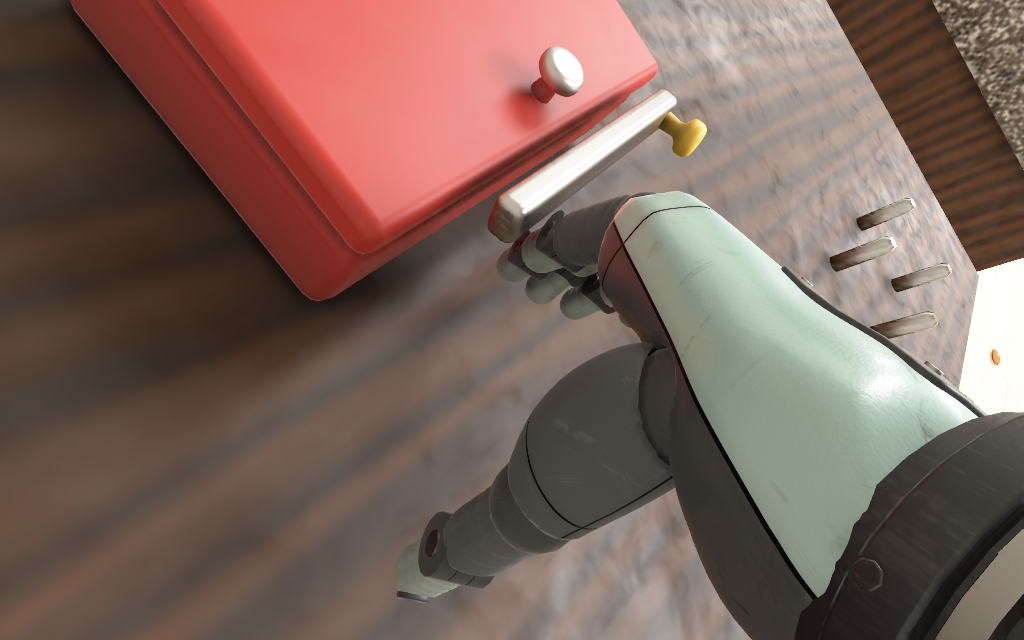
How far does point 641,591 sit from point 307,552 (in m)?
0.16

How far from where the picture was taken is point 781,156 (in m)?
0.53

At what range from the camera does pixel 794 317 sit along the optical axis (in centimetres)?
8.7

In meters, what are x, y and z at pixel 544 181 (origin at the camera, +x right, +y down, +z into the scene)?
(0.011, -0.048, 0.188)

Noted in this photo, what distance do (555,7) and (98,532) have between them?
0.27 metres

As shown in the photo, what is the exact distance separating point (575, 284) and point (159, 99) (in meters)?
0.16

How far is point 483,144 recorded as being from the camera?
0.20 metres

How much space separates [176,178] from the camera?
7.74 inches

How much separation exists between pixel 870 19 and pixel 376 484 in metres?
1.55

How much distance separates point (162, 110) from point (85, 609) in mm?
159

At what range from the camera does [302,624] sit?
0.581 feet

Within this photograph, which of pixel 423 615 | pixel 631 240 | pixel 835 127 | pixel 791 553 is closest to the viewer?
pixel 791 553

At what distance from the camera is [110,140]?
0.19 meters

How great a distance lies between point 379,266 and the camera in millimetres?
222

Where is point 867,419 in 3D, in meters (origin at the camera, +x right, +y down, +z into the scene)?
(0.045, 0.013, 0.069)

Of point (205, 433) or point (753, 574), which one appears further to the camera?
point (205, 433)

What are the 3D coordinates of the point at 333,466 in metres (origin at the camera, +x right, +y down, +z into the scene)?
(-0.065, 0.053, 0.198)

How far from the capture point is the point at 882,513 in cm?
6.3

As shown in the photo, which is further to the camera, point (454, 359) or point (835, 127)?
point (835, 127)

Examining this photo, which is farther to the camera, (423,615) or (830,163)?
(830,163)

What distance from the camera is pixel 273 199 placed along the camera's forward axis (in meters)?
0.18

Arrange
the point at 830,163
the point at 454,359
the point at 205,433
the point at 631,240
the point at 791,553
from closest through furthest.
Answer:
the point at 791,553 < the point at 631,240 < the point at 205,433 < the point at 454,359 < the point at 830,163

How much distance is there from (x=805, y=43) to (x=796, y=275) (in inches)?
29.62
